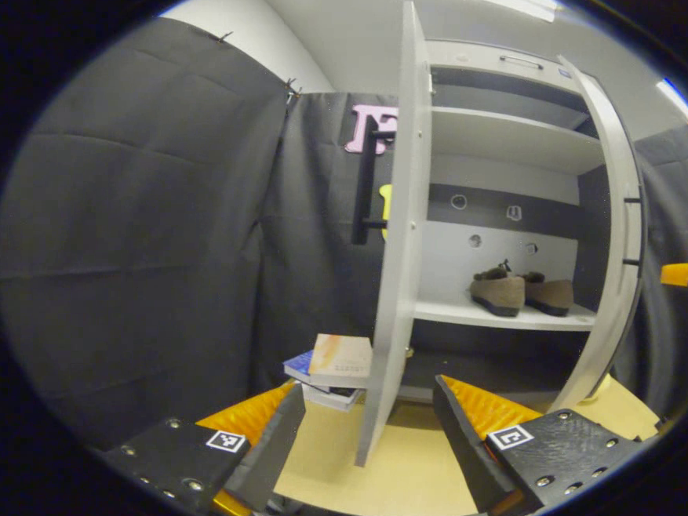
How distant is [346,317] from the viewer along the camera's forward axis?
107.9 centimetres

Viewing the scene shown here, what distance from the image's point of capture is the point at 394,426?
0.527 metres

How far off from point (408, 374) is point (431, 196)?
575mm

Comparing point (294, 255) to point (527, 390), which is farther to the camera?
point (294, 255)

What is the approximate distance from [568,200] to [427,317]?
0.637 m

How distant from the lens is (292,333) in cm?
114.3

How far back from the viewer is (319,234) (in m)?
1.102

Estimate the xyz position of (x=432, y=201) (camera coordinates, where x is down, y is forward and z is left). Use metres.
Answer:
(-0.189, 0.687, -0.259)

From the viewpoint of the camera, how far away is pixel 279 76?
44.60 inches

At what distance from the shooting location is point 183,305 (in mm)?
749

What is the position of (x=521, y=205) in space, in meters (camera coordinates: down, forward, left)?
(-0.181, 0.590, -0.521)

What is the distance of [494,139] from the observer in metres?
0.463

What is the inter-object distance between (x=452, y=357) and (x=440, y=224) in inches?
18.19

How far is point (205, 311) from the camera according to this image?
2.749 feet

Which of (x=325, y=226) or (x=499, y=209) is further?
(x=325, y=226)

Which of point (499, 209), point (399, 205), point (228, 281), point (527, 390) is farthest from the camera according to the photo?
point (228, 281)

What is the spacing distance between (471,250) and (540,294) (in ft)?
0.863

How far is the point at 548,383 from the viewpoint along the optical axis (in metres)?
0.446

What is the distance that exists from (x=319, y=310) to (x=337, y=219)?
469mm

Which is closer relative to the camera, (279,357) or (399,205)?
(399,205)

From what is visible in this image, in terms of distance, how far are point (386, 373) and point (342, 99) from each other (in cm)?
141.1

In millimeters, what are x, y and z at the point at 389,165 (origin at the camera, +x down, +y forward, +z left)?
(-482, 1055, -201)

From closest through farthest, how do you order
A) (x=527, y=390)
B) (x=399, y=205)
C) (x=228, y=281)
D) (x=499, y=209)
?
1. (x=399, y=205)
2. (x=527, y=390)
3. (x=499, y=209)
4. (x=228, y=281)
